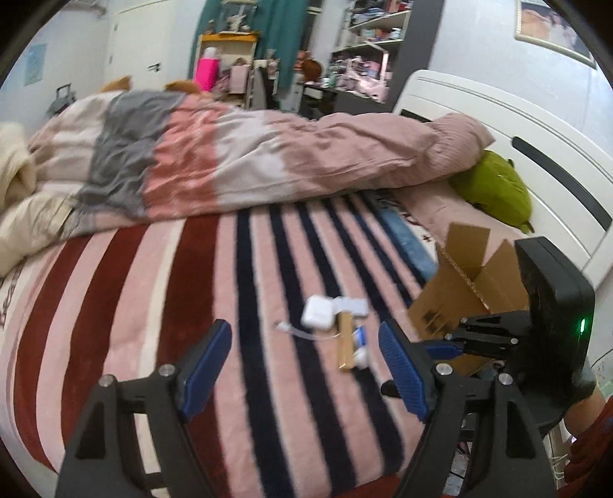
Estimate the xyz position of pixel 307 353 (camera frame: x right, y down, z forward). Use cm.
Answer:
(0.2, 12.1, 28.9)

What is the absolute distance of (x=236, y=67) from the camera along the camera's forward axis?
1.730 m

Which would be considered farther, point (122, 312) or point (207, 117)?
point (207, 117)

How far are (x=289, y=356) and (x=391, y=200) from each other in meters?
0.579

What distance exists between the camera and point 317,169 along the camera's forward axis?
503 mm

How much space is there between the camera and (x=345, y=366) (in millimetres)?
270

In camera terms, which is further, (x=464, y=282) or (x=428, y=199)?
(x=428, y=199)

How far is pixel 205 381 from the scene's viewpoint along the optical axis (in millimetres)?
76

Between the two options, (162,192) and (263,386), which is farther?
(162,192)

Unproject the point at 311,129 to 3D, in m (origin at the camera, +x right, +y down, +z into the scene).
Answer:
(0.015, -0.348, 0.562)

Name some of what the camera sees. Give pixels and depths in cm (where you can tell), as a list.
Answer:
- open cardboard box (465, 285): 23.6 cm
- thin white cable (297, 332)
- white headboard (536, 145)
- flat white adapter (352, 305): 34.7 cm
- blue-and-white tube (359, 343): 29.0 cm
- white case (317, 311): 32.3 cm

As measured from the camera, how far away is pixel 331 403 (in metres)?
0.241

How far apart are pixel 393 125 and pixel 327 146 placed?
0.204 metres

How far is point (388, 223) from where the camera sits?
0.587m

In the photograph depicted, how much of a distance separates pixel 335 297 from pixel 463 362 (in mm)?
223

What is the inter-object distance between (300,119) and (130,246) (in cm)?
62.8

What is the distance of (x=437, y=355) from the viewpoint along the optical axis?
165 mm

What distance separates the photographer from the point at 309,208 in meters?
0.558
